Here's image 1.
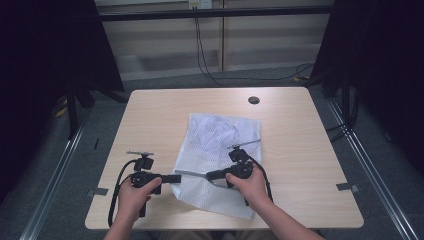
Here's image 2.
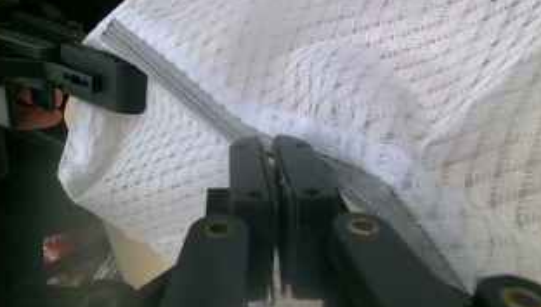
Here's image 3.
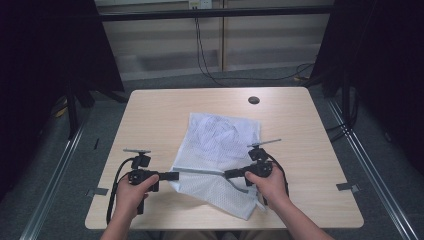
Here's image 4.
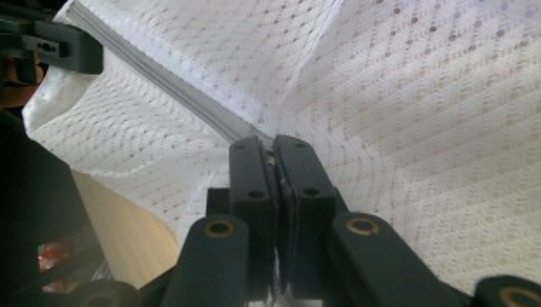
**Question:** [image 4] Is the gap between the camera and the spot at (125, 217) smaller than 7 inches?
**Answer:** No.

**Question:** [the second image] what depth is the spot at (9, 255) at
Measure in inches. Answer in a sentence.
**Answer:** The spot at (9, 255) has a depth from the camera of 50.9 inches.

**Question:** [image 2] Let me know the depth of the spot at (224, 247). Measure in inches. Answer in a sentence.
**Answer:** The spot at (224, 247) sits 2.5 inches from the camera.

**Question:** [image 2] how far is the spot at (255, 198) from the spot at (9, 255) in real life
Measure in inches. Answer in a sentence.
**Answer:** As the crow flies, the spot at (9, 255) to the spot at (255, 198) is 62.5 inches.

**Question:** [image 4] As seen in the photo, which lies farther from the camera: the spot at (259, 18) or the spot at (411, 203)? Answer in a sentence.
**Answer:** Between the spot at (259, 18) and the spot at (411, 203), the more distant from the lens is the spot at (259, 18).

